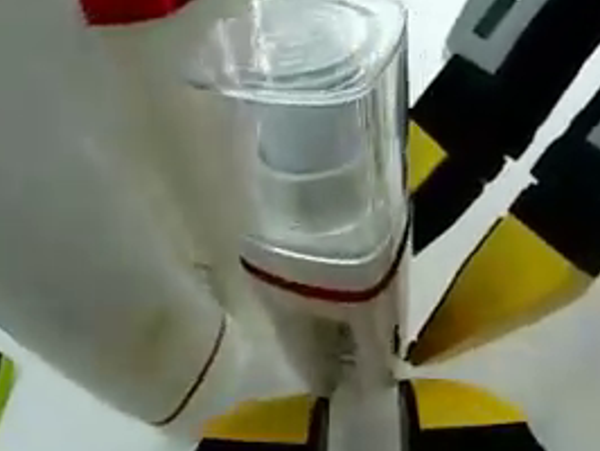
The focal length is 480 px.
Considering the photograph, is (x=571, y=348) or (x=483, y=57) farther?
(x=571, y=348)

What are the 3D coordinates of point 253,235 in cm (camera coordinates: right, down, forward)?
(-0.7, 0.2, 7.0)

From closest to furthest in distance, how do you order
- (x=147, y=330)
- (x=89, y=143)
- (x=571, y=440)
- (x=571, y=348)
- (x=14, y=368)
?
1. (x=89, y=143)
2. (x=147, y=330)
3. (x=571, y=440)
4. (x=571, y=348)
5. (x=14, y=368)

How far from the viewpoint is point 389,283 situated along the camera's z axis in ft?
0.257

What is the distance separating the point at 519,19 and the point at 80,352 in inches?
5.11

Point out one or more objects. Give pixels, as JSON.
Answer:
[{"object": "small pump bottle", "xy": [314, 186]}]

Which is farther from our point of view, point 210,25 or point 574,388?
point 574,388

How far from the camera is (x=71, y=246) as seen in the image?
0.077m

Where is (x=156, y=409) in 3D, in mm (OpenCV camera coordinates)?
(-38, 48, 114)

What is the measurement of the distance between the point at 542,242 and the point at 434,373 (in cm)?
7.5

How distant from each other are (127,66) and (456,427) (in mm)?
92

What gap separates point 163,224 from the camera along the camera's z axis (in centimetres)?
10.3

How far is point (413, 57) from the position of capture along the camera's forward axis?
27.3 centimetres

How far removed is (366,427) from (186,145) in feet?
0.335

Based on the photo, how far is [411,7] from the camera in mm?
319

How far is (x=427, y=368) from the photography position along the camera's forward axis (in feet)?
0.497

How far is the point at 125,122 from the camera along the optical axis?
0.086 m

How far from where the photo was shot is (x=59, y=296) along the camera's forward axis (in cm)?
7.8
